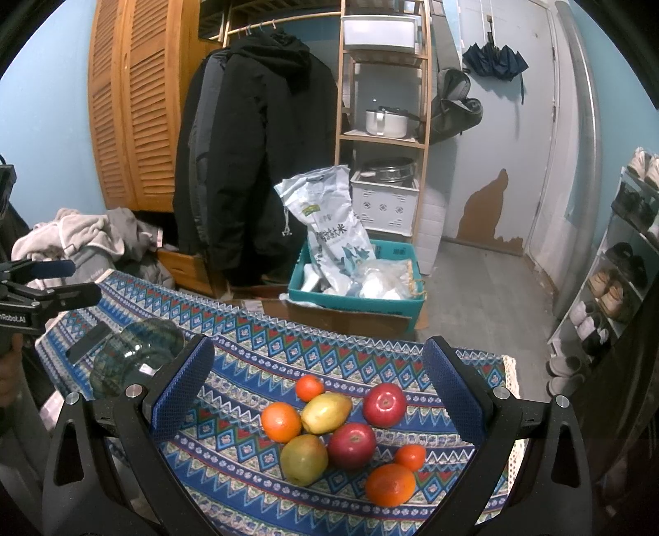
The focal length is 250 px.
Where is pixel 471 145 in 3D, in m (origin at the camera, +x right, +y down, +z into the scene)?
(0.919, -0.728, 1.204)

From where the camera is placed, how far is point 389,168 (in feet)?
2.734

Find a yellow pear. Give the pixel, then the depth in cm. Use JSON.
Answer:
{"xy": [325, 412], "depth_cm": 31.8}

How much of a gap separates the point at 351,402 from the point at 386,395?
0.056 meters

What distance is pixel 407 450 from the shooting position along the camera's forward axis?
0.901 ft

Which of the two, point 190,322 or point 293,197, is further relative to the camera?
point 293,197

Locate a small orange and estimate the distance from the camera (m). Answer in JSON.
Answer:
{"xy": [309, 388], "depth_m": 0.370}

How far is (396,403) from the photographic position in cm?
32.5

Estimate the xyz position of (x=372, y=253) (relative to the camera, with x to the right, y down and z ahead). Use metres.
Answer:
(0.166, -0.040, 0.773)

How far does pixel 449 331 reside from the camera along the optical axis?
0.954 metres

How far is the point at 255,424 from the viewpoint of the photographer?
0.344m

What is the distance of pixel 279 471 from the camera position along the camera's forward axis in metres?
0.279

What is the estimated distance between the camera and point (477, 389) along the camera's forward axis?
0.067 metres

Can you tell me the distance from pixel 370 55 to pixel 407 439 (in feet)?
3.520

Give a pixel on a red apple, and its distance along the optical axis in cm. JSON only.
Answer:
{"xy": [351, 445], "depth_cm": 27.8}

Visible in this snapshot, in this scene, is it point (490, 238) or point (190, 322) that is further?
point (490, 238)

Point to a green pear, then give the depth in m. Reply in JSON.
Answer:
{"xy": [303, 459], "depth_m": 0.252}

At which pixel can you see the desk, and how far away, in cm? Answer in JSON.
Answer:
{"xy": [246, 342], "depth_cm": 46.8}

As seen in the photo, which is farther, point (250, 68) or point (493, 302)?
point (493, 302)

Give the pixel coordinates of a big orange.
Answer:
(389, 485)

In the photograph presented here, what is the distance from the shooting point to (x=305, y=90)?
28.76 inches

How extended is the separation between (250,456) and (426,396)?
0.310 metres

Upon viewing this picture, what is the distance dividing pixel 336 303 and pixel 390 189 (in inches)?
15.66
